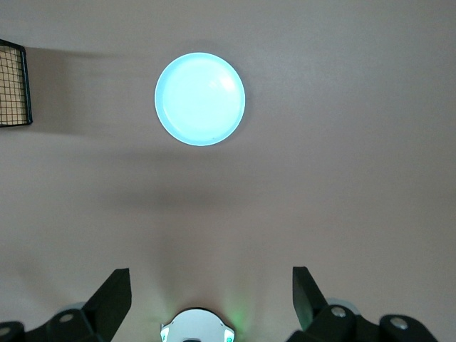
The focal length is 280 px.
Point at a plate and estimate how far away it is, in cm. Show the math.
Location: (200, 95)
Edges: (199, 53), (199, 145)
Apparent size = 145 - 53 = 92 px
Real size ≈ 18.3 cm
Distance from the camera = focal length · real size / apparent size = 280 · 18.3 / 92 = 55.7 cm
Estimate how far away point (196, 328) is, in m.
0.647
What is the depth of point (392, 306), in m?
0.681
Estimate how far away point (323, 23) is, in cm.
53.2
